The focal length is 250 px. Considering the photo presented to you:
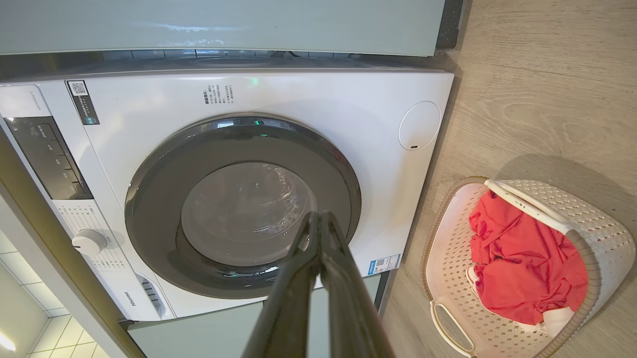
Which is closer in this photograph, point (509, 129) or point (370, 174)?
point (509, 129)

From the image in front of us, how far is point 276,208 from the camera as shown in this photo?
23.18 inches

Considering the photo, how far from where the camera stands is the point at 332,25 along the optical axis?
428 millimetres

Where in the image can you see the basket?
(597,234)

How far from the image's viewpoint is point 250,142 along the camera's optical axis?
0.43m

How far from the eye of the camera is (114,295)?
57.0cm

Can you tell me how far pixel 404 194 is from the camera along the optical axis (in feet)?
2.12

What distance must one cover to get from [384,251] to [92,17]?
2.668 feet

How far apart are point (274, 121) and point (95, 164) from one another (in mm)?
326

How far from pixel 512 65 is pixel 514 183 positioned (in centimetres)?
22.8

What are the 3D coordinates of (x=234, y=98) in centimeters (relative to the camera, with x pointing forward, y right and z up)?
(42.8, -14.2, 13.8)

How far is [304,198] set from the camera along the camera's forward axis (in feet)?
1.89

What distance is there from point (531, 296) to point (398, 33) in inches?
19.85

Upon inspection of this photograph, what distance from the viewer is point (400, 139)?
559 mm

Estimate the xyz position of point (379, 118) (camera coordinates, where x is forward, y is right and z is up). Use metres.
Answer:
(0.521, 0.136, 0.125)

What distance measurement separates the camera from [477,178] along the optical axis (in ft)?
1.18

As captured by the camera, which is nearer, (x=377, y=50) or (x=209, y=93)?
(x=209, y=93)

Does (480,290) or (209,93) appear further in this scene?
(480,290)
